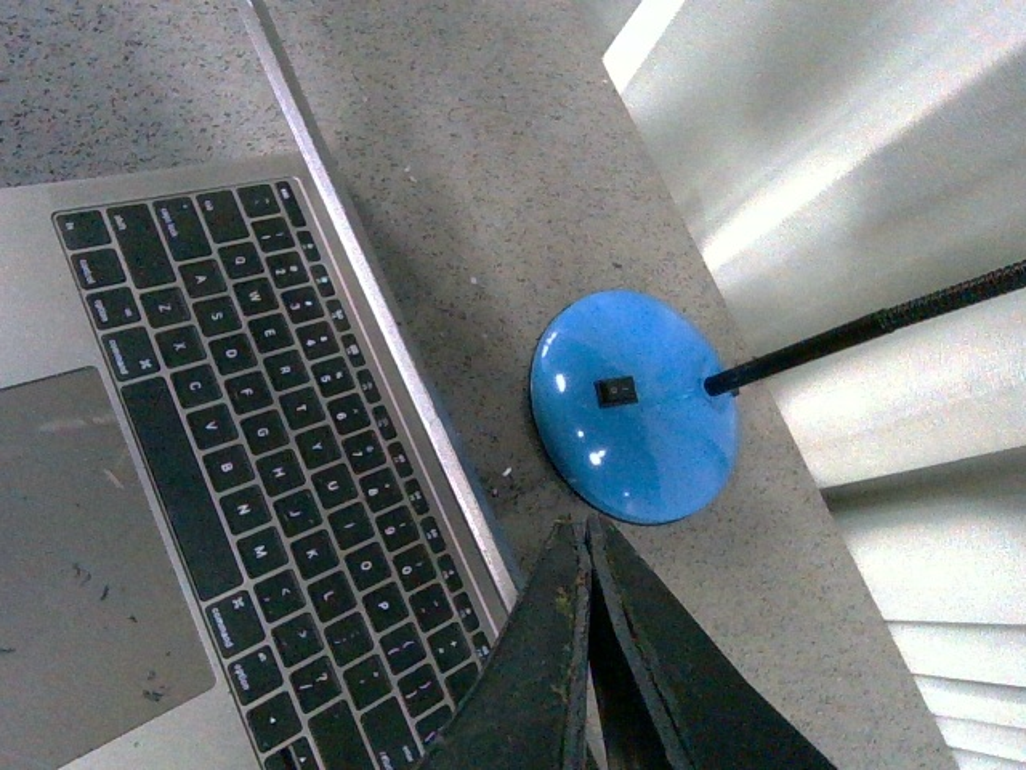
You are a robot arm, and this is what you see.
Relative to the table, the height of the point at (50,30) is 0.000 metres.
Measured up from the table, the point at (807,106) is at 0.087 metres.
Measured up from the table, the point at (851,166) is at 0.119 metres.
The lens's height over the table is 0.293 metres.
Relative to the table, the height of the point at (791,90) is 0.085 metres.
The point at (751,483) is 0.000 metres above the table.
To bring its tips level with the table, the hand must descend 0.204 metres.
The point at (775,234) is 0.058 metres above the table.
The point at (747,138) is 0.045 metres above the table.
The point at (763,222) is 0.053 metres above the table.
